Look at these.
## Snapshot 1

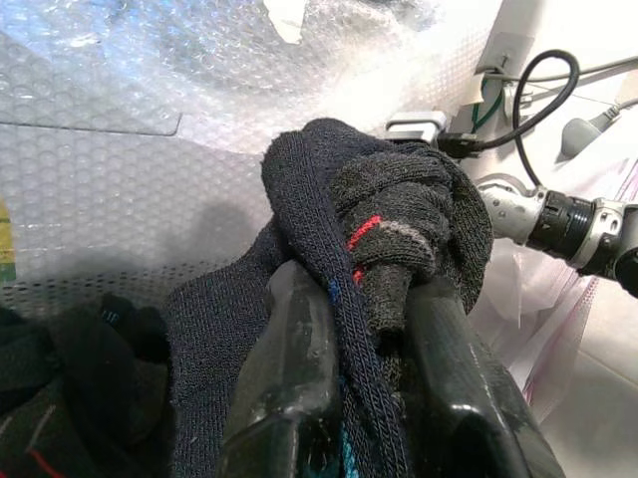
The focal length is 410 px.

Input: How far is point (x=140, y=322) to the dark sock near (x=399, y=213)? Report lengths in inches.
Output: roughly 8.9in
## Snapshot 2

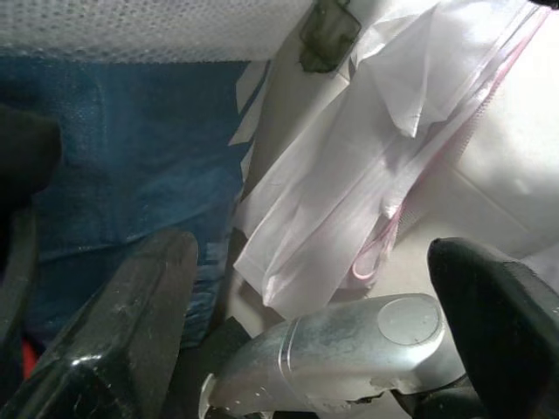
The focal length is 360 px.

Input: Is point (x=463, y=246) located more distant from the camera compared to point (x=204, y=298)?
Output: No.
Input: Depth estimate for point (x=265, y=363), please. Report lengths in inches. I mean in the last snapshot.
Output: About 15.1in.
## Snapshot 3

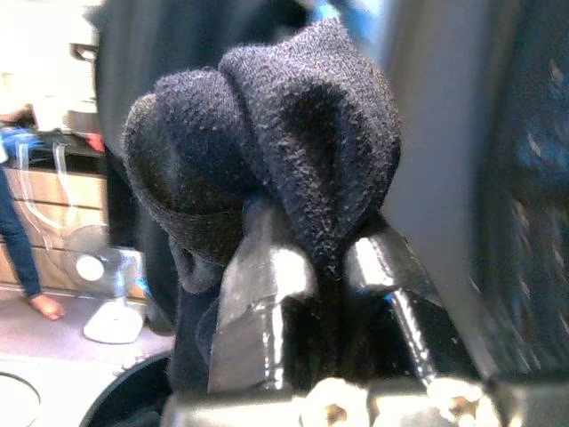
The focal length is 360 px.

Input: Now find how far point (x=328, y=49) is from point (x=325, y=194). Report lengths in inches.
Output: Best guess: 1.3in.
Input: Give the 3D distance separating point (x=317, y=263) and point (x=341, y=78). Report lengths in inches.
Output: About 1.3in, straight-line.
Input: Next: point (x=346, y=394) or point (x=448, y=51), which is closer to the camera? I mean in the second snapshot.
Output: It looks like point (x=346, y=394) is nearer.
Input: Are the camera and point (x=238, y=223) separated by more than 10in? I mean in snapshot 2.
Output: Yes.
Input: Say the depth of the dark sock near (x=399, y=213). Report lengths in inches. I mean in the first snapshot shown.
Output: 3.4in.
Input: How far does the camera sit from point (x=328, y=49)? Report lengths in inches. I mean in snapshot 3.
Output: Close to 2.9in.
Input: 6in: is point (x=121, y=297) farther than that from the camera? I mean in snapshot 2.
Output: No.
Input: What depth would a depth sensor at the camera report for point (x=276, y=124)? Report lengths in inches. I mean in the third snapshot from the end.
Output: Point (x=276, y=124) sits about 12.1in away.
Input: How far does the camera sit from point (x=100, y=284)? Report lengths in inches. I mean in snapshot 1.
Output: About 11.6in from the camera.
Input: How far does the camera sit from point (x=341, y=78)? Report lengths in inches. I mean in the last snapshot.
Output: It's 2.6in away.
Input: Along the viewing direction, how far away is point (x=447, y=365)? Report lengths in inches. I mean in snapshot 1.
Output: Depth: 2.4in.
